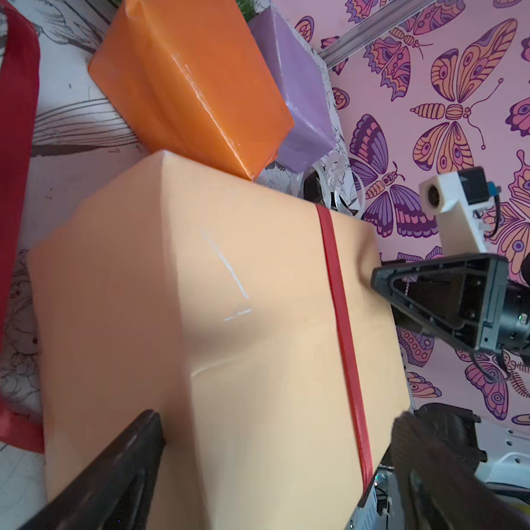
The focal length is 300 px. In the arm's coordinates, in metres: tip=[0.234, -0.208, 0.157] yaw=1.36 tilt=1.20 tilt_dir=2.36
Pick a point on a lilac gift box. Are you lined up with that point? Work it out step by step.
Lilac gift box: at (309, 140)
Where the gripper would land if lowered straight down: (234, 425)
Gap right in the picture ≈ 0.173 m
Gap up in the picture ≈ 0.303 m
Picture right, in the arm's axes = (cos(yaw), sin(yaw)) = (cos(1.36), sin(1.36)) = (0.209, 0.978)
Picture up, in the arm's axes = (-sin(yaw), cos(yaw)) = (-0.978, 0.209)
Move = gap right × picture right + gap up × picture up = 0.173 × (0.209, 0.978) + 0.303 × (-0.978, 0.209) = (-0.260, 0.233) m
Goal = tip + move = (0.234, -0.208) + (-0.260, 0.233) = (-0.026, 0.025) m
Length of the move = √((-0.260)² + 0.233²) = 0.349 m
Lined up (within 0.02 m)? 0.349 ≥ 0.02, so no
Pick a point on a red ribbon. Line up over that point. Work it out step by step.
Red ribbon: at (330, 247)
Where the gripper would land if lowered straight down: (234, 425)
Gap right in the picture ≈ 0.075 m
Gap up in the picture ≈ 0.095 m
Picture right, in the arm's axes = (cos(yaw), sin(yaw)) = (cos(1.36), sin(1.36)) = (0.209, 0.978)
Picture up, in the arm's axes = (-sin(yaw), cos(yaw)) = (-0.978, 0.209)
Move = gap right × picture right + gap up × picture up = 0.075 × (0.209, 0.978) + 0.095 × (-0.978, 0.209) = (-0.077, 0.093) m
Goal = tip + move = (0.234, -0.208) + (-0.077, 0.093) = (0.157, -0.115) m
Length of the move = √((-0.077)² + 0.093²) = 0.121 m
Lined up to begin with (within 0.02 m)? 0.121 ≥ 0.02, so no
